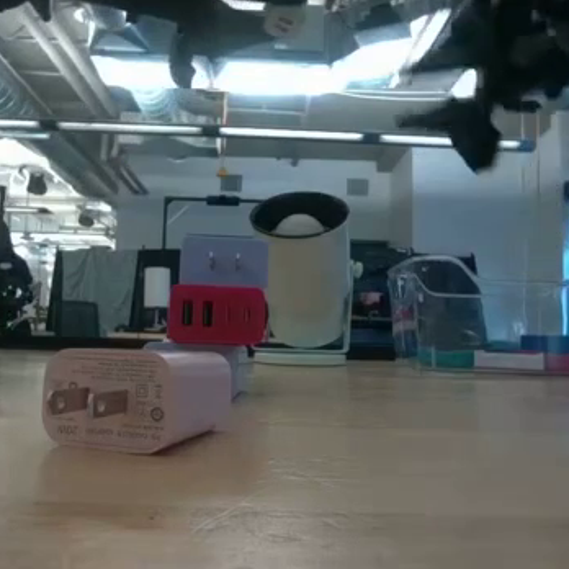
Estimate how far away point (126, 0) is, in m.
0.419
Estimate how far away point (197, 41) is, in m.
0.472
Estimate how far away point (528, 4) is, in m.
0.401
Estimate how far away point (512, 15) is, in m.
0.405
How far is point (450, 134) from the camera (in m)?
0.496
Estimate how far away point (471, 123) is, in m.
0.494
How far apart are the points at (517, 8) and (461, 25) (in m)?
0.056
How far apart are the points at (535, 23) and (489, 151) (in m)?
0.115
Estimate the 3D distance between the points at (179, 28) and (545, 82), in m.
0.320
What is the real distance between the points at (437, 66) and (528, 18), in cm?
7.2
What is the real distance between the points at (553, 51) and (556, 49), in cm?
0.3
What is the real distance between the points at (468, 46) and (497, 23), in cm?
2.6
